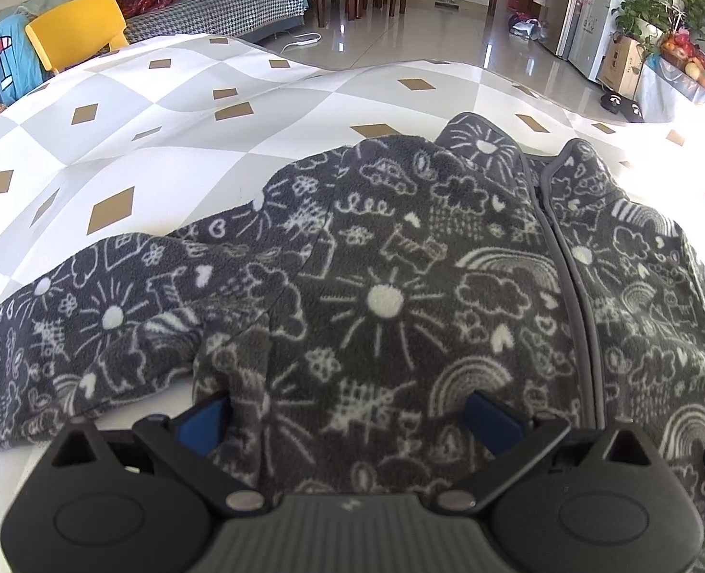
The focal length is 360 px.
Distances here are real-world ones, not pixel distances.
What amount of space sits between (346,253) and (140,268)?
0.11 metres

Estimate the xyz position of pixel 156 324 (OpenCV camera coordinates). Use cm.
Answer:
(-8.2, 1.5, 13.3)

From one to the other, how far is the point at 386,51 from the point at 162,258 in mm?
1842

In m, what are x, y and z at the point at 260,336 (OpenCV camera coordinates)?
(-0.036, 0.019, 0.135)

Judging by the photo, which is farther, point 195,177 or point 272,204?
point 195,177

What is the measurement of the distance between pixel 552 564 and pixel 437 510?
2.5 centimetres

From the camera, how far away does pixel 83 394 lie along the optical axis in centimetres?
11.9

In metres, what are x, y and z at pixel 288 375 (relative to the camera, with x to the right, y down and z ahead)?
(-0.024, 0.034, 0.133)

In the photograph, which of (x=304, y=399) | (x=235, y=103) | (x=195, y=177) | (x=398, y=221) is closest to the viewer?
(x=304, y=399)

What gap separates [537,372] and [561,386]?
0.050 feet

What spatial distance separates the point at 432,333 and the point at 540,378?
56 millimetres

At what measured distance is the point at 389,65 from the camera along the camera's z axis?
0.51 metres

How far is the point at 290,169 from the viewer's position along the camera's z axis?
0.21m

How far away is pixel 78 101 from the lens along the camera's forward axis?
0.42 meters

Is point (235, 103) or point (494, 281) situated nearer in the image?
point (494, 281)

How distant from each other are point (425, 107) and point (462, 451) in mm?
398

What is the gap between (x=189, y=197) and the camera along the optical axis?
0.819ft

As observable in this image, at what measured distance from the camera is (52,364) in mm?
137

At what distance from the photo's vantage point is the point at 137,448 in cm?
7.4

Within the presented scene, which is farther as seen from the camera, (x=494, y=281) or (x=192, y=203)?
(x=192, y=203)

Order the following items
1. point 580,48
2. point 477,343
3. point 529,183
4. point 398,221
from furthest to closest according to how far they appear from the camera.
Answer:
point 580,48 → point 529,183 → point 398,221 → point 477,343

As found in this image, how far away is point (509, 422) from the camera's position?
97mm

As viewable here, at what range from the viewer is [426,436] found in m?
0.13
